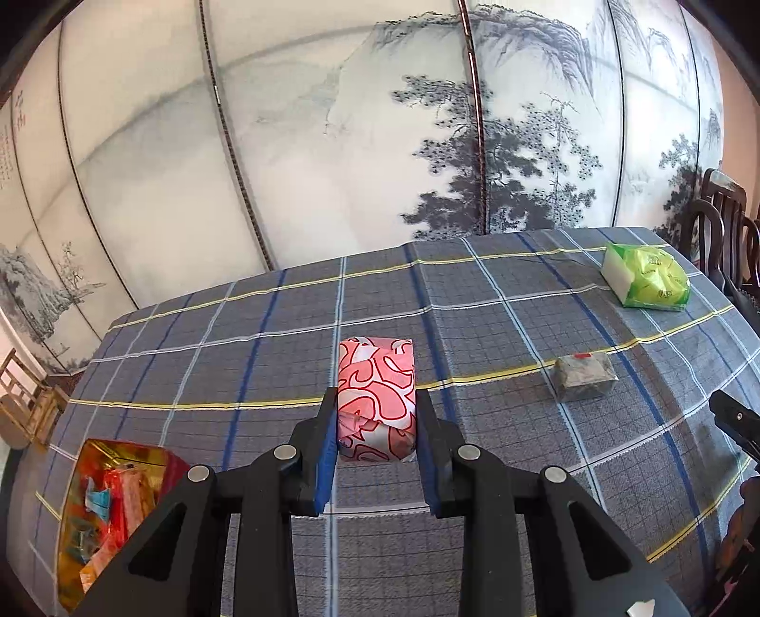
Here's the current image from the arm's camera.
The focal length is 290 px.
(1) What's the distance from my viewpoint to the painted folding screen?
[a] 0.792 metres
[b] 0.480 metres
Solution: b
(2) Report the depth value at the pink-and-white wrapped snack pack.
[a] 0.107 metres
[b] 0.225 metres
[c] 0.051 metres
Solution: a
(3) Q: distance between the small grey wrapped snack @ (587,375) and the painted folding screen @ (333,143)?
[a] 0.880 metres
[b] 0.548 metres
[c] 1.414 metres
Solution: b
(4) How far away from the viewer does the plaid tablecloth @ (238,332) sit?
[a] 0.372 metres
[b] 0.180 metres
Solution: a
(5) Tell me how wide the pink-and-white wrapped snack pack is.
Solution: 0.029 metres.
